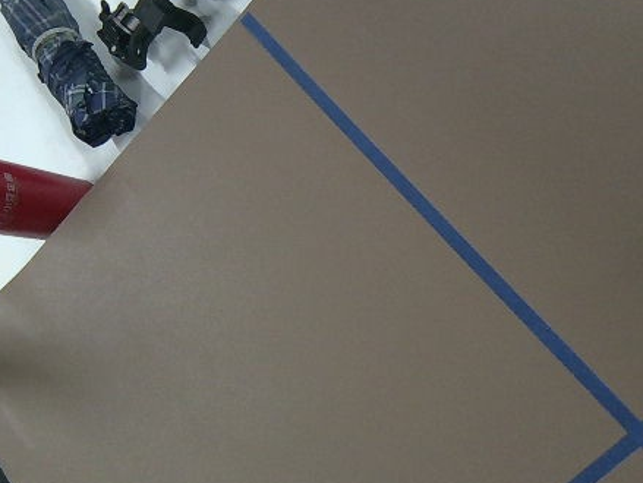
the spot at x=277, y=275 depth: 48.9 centimetres
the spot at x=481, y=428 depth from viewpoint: 42.4 centimetres
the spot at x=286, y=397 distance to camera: 47.8 centimetres
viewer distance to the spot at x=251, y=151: 50.6 centimetres
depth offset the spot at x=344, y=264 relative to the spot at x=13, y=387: -10.1 centimetres
